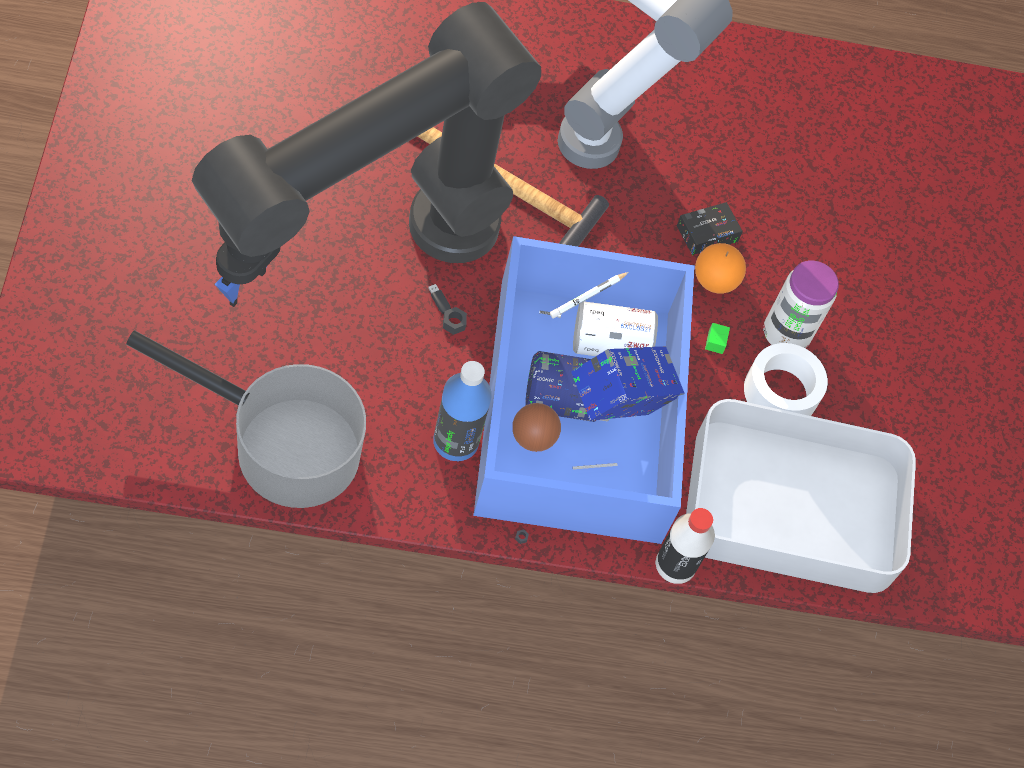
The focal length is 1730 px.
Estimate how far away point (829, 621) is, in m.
3.00
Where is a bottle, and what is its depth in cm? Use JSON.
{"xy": [686, 546], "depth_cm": 224.1}
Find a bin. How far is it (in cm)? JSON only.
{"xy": [804, 495], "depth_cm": 242.5}
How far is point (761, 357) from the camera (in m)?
2.47
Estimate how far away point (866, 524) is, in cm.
241.6
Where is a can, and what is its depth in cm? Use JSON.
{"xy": [612, 328], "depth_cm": 238.8}
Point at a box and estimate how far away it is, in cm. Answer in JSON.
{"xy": [709, 227], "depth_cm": 259.1}
